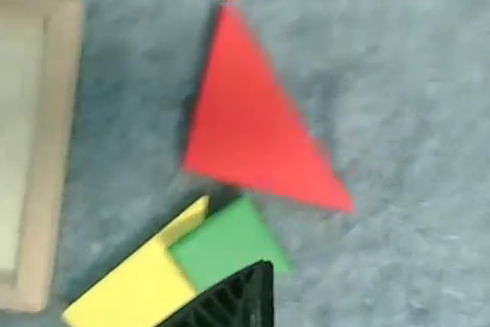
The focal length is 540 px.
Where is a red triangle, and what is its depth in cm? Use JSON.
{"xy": [251, 128], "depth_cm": 21.0}
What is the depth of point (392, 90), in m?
0.223
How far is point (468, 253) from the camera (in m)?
0.224
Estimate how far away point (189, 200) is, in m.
0.213
